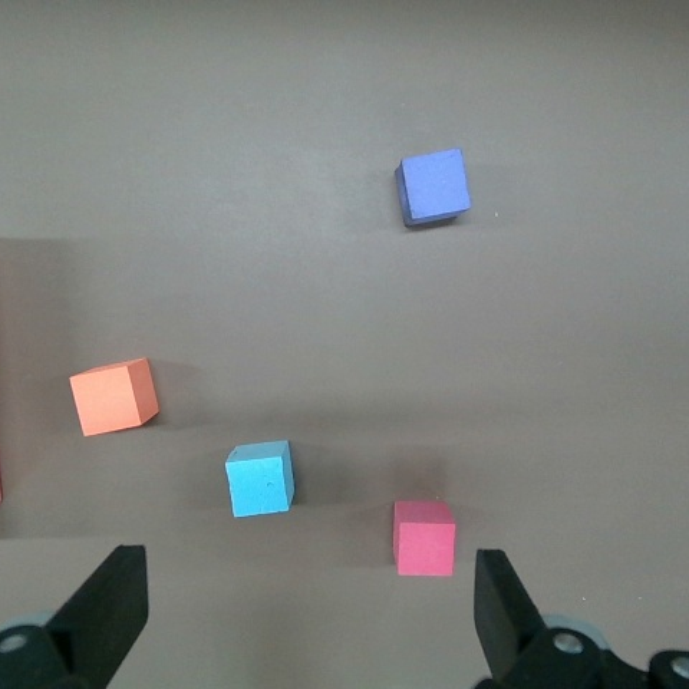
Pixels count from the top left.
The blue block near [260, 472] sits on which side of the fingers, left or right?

left

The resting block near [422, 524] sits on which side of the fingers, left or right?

right

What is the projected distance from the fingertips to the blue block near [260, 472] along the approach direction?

~39.4 cm

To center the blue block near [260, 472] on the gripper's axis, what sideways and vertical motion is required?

left by 8.0 cm; down by 9.7 cm

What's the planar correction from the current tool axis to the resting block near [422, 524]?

right by 8.6 cm; down by 15.5 cm

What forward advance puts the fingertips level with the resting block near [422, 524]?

~40.2 cm

